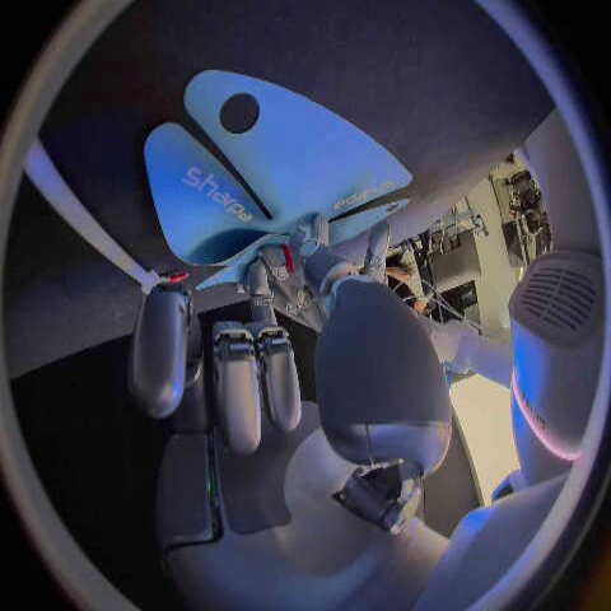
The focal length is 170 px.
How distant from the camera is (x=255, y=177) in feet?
0.27

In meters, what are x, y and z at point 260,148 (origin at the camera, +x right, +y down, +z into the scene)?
(-0.019, -0.058, 0.065)

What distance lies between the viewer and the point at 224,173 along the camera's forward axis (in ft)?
0.23

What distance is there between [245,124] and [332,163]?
6.2 centimetres

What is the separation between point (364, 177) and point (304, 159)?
0.06 metres

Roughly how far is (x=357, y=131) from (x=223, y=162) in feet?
0.23

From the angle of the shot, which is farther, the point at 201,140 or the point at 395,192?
the point at 395,192

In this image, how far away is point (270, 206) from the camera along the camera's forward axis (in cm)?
11.3

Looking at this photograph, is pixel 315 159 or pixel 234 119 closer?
pixel 234 119

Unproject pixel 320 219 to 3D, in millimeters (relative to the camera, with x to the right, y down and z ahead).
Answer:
(17, -63, 150)

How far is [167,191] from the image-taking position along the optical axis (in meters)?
0.06

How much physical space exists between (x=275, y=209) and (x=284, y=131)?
0.06 m

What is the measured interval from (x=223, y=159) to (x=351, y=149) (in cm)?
7.3

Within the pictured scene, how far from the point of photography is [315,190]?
0.12 metres

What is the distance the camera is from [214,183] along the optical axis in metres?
0.07

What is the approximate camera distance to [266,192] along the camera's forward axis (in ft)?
0.32

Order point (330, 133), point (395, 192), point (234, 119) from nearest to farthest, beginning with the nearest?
1. point (234, 119)
2. point (330, 133)
3. point (395, 192)

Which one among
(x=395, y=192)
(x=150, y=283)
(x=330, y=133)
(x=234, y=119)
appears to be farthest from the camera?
(x=395, y=192)

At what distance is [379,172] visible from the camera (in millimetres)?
116

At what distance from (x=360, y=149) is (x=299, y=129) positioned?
0.154 feet

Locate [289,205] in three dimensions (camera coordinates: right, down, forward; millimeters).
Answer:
(-9, -60, 121)

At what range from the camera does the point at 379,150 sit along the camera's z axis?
91 mm

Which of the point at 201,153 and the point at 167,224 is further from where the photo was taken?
the point at 167,224
